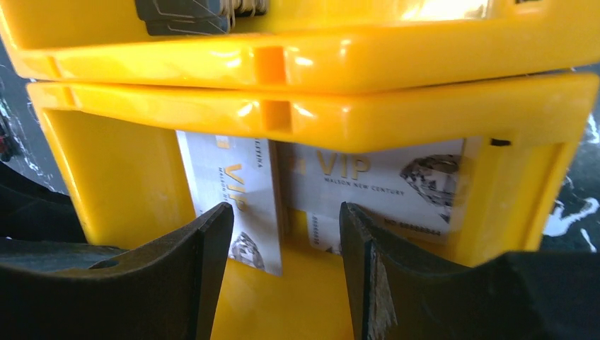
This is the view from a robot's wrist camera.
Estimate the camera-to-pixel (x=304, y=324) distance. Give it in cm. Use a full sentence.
Relative to the camera, pixel (x=304, y=324) sits at a depth of 14.0 centimeters.
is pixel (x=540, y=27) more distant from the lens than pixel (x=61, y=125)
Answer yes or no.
No.
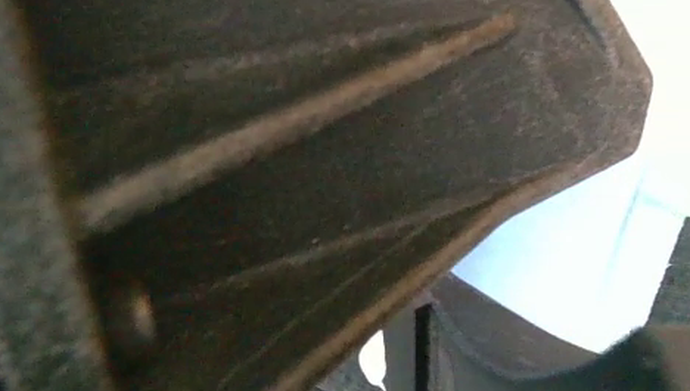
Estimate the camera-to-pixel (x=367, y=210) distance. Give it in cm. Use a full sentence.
Relative to the camera, pixel (x=367, y=210) sits at a depth of 6.3 centimeters.
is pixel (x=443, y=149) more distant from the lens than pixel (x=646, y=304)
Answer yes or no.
No.
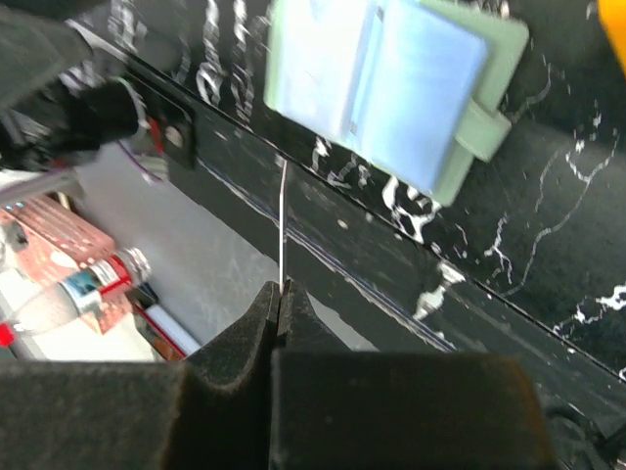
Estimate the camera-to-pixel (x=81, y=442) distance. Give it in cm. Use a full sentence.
Relative to the camera, pixel (x=81, y=442) sits at a depth of 2.9 centimeters.
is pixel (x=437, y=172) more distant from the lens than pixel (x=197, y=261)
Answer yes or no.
No.
